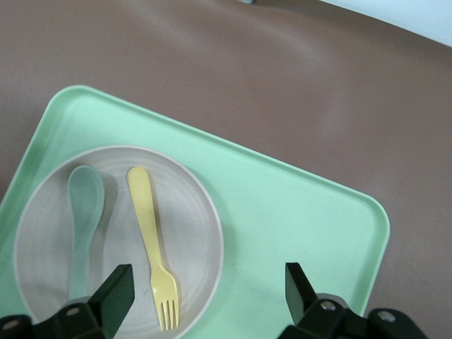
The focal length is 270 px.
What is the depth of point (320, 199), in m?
0.28
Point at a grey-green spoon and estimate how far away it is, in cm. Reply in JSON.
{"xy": [85, 183], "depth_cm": 26.4}
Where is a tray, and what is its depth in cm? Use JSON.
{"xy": [283, 213], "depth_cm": 28.4}
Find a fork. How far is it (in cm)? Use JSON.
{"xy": [164, 286], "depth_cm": 26.8}
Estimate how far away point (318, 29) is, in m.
0.31
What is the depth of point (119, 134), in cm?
29.5
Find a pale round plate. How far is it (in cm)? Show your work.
Location: (188, 226)
Edges: (20, 219), (222, 263)
Size in the image = sqrt((222 - 20)^2 + (263 - 219)^2) = 207 px
Actual size ≈ 19.6 cm
Depth = focal length * actual size / size in the image = 270 * 19.6 / 207 = 25.6 cm
